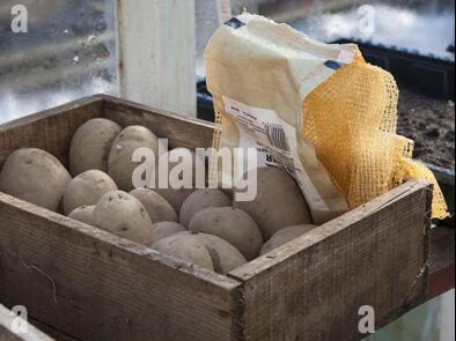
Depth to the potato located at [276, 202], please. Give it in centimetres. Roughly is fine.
About 144 centimetres.

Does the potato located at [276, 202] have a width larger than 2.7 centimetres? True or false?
True.

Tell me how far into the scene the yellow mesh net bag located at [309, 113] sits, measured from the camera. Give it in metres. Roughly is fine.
Maybe 1.39 metres.

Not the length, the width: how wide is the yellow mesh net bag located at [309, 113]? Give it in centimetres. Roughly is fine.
I'd estimate 18 centimetres.

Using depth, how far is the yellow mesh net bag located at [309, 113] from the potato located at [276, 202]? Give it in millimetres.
About 105 millimetres apart.

